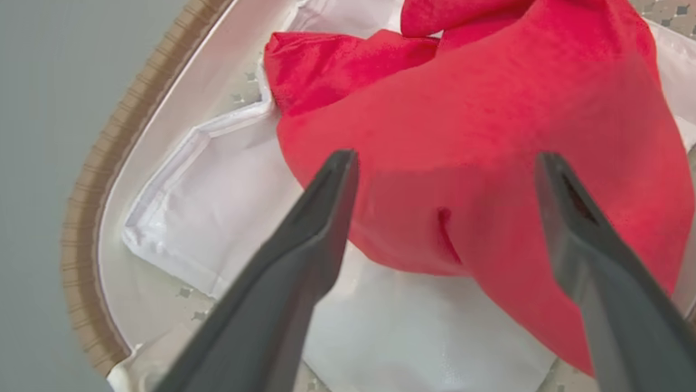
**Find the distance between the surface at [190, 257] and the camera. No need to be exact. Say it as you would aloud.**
Twenty-three centimetres.

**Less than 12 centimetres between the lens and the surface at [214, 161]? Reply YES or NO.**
NO.

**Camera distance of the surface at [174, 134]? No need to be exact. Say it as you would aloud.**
Twenty-one centimetres.

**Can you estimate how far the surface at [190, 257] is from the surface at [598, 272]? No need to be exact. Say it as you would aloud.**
Twenty centimetres.

